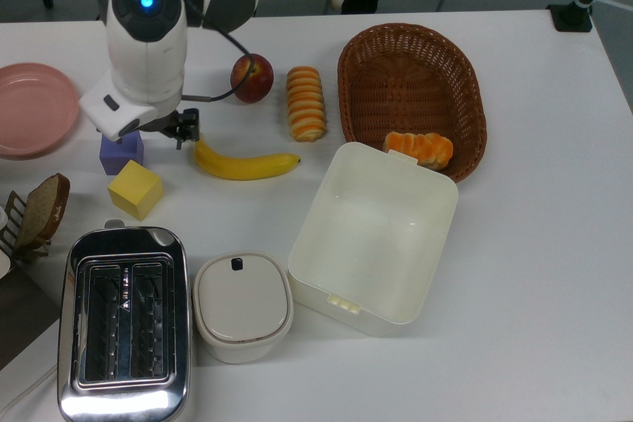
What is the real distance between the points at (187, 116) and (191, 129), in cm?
2.1
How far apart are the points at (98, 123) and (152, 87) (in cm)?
9.0
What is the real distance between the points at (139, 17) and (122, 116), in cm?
15.0
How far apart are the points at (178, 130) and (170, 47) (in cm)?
27.9
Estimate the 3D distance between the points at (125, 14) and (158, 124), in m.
0.21
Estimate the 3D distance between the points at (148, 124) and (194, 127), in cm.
8.3
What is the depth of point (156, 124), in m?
0.73
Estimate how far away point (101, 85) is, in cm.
65.8
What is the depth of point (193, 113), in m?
0.78
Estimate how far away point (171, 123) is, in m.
0.78
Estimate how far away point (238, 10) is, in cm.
61.7
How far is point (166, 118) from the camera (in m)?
0.72
